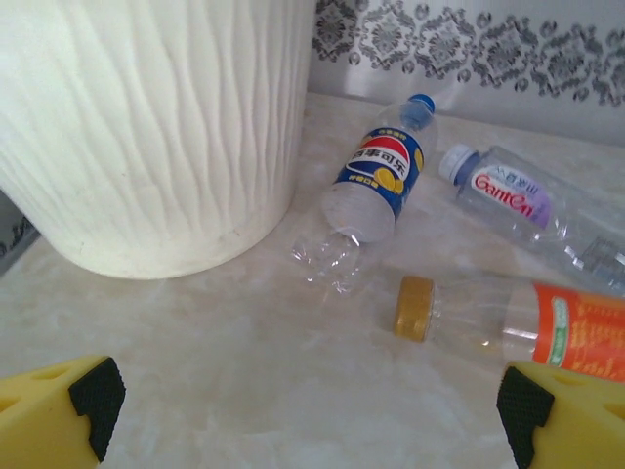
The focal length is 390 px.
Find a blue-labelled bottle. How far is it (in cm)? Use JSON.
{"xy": [344, 232], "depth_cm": 24.3}
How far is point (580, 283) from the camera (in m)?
0.284
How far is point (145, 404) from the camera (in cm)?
22.2
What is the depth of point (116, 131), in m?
0.173
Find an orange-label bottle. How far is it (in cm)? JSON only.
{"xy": [580, 324], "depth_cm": 20.0}
